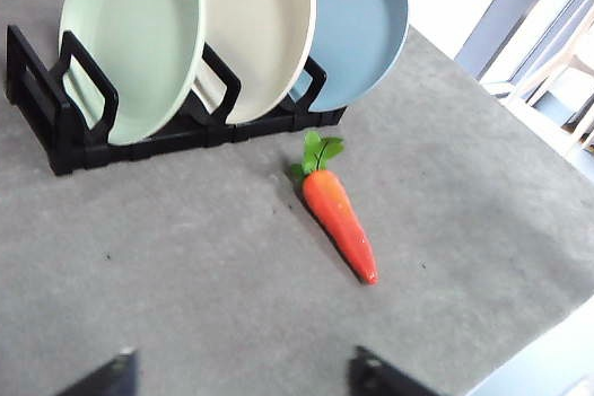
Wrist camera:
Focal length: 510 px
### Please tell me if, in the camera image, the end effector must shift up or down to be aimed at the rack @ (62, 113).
Up

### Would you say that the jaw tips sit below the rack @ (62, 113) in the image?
Yes

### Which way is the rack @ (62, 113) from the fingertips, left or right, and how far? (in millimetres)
Left: 154 millimetres

